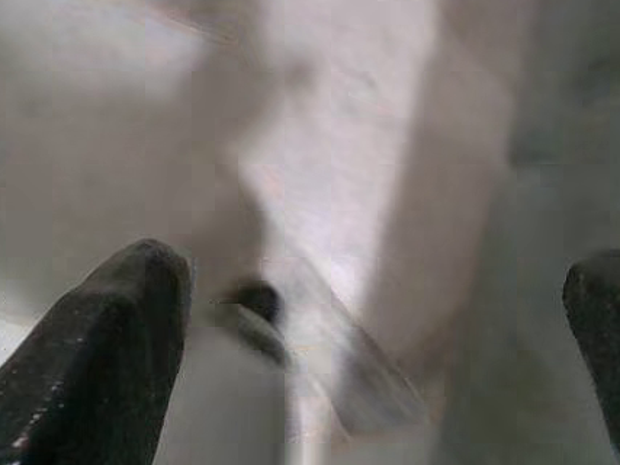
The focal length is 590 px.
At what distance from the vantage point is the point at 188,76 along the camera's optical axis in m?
0.655

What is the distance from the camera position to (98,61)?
644 mm

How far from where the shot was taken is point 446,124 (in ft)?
2.267

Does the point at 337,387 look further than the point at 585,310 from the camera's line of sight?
Yes

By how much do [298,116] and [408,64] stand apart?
14.2 centimetres

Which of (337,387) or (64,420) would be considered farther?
(337,387)

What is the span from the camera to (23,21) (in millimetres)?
636

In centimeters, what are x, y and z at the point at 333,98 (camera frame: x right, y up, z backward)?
(2.6, 15.3, -67.4)

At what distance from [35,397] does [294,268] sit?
2.042ft

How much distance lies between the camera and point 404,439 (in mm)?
709

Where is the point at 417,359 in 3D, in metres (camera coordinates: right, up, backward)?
(0.127, -0.150, -0.706)

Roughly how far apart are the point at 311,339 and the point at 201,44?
13.88 inches

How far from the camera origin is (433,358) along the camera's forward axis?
708 millimetres

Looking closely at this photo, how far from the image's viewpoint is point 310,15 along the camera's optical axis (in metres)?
0.664

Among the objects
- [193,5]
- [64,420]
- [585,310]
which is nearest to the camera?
[64,420]

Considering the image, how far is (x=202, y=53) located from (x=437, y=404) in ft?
1.591

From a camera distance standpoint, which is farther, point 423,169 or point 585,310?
point 423,169

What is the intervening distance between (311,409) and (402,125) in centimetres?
34.5

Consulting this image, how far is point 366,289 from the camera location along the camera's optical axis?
0.694m

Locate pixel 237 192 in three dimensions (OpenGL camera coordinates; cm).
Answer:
(-8.1, 4.6, -67.0)

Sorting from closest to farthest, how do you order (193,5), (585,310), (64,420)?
1. (64,420)
2. (585,310)
3. (193,5)

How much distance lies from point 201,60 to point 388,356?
0.399 m

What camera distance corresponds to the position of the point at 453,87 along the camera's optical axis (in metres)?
0.689
